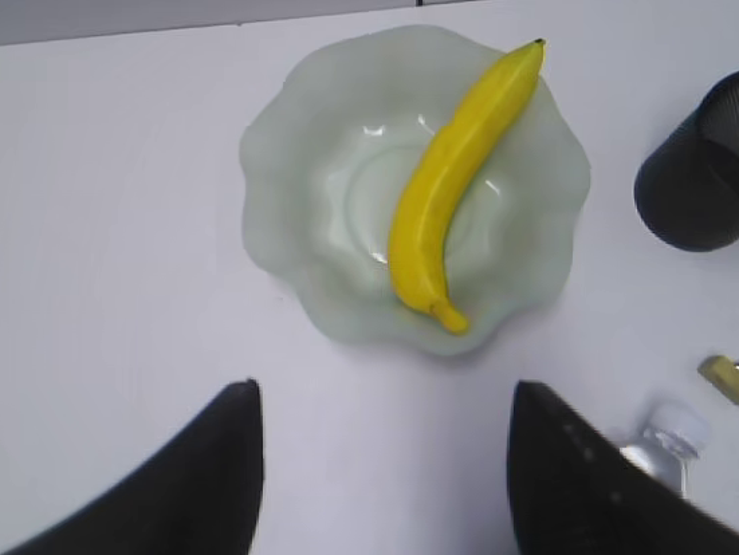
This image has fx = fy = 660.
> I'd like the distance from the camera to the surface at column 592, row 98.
46.9 centimeters
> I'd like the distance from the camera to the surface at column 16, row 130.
49.0 centimeters
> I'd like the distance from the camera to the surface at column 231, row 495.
10.0 centimeters
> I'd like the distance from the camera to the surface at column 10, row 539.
43.2 centimeters
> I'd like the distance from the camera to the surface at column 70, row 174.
48.0 centimeters
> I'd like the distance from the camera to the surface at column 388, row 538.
41.9 centimeters
